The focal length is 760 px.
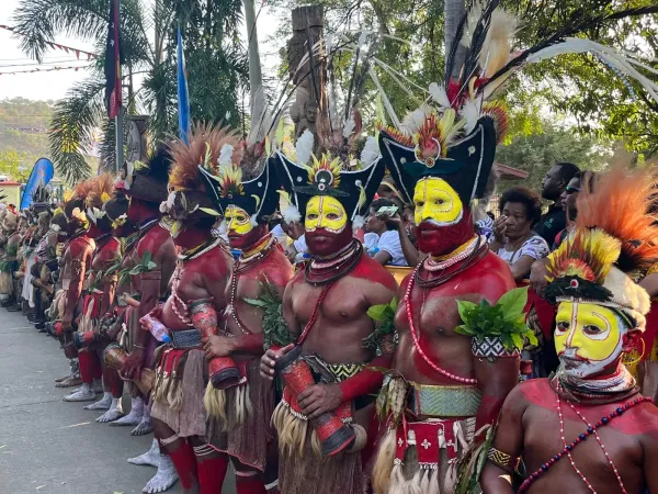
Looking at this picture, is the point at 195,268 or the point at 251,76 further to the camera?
the point at 251,76

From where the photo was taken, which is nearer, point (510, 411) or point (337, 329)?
point (510, 411)

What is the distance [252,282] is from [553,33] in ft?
7.80

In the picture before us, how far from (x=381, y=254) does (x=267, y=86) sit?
274 inches

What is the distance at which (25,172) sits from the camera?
50094 millimetres

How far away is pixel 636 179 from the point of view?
2764 millimetres

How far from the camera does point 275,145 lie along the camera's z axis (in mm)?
5082

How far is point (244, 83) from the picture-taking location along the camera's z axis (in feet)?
46.4

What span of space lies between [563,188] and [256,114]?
96.6 inches

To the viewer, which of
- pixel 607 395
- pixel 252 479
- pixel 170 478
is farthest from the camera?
pixel 170 478

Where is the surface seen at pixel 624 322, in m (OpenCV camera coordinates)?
(1.05, 0.27, 2.68)

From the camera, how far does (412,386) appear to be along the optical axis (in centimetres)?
343

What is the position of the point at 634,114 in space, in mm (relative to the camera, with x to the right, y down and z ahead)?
(3447, -1491, 8547)

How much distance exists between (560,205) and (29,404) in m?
6.40

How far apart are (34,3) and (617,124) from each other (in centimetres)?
1244

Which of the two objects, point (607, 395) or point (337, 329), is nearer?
point (607, 395)

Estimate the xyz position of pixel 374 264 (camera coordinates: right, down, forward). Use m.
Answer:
(0.25, 0.09, 4.14)

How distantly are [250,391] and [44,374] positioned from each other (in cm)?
658

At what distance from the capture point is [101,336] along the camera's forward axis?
8.07 m

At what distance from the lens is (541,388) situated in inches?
110

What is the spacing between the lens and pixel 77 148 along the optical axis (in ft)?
55.5

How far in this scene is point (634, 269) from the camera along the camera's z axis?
2785 millimetres

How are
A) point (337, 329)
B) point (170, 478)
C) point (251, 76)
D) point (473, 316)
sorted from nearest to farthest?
point (473, 316)
point (337, 329)
point (170, 478)
point (251, 76)
